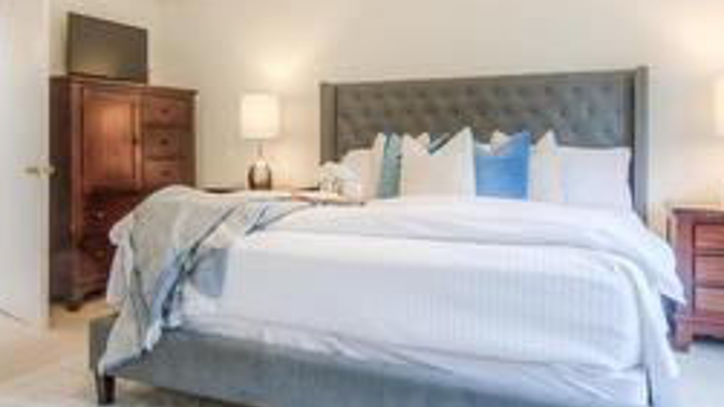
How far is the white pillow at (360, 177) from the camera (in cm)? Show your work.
Endpoints: (362, 148), (362, 200)
Physical size ≈ 34.0 cm
Apparent size = 200 - 148 = 52 px
Focal length ≈ 590 px
Depth = focal length × physical size / apparent size = 590 × 34.0 / 52 = 385.8 cm
